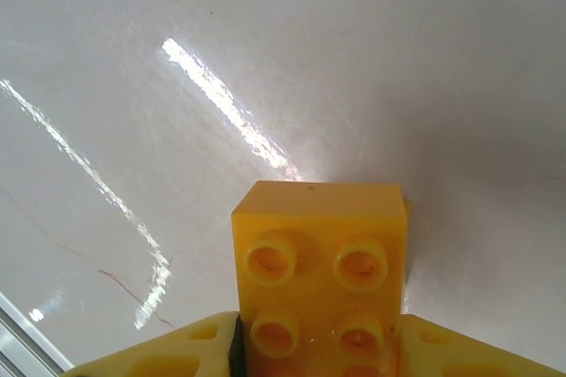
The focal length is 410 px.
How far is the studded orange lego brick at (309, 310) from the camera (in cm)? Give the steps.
Physical size ≈ 3.1 cm
Endpoints: (240, 310), (399, 310)
Size in the image = 399 - 240 = 159 px
Distance = focal length · physical size / size in the image = 410 · 3.1 / 159 = 8.0 cm
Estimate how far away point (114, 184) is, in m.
0.162
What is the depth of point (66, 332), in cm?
20.3
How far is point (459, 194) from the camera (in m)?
0.125
